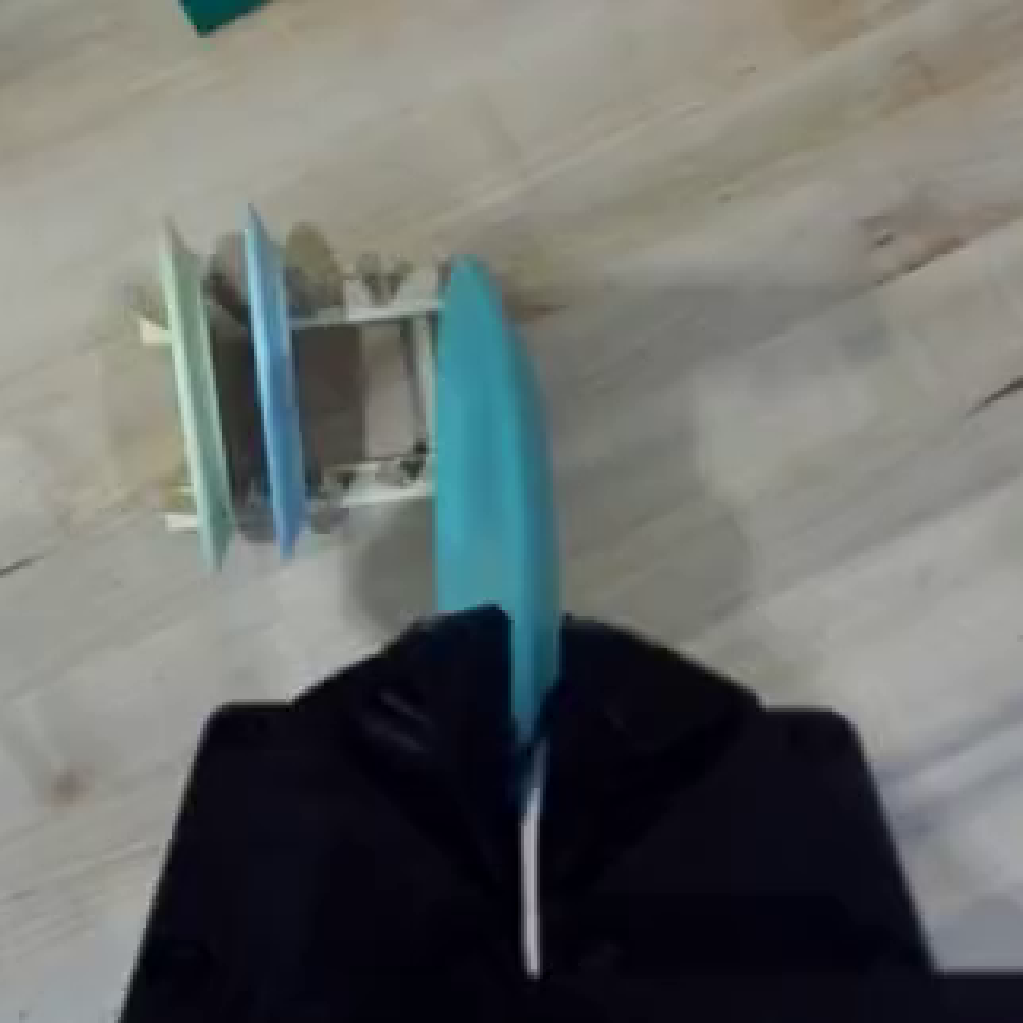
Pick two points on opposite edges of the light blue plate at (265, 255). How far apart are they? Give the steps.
Actual span: about 10.0 cm
Edges: (259, 216), (292, 551)
Apparent span = sqrt((292 - 259)^2 + (551 - 216)^2) = 337 px
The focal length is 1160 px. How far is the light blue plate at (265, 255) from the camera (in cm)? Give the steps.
Depth = focal length * actual span / apparent span = 1160 * 10.0 / 337 = 34.4 cm
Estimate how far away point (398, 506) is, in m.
0.446
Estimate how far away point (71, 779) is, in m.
0.441
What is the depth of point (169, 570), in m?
0.441
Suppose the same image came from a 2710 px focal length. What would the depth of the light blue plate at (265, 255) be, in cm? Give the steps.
Depth = focal length * actual span / apparent span = 2710 * 10.0 / 337 = 80.4 cm
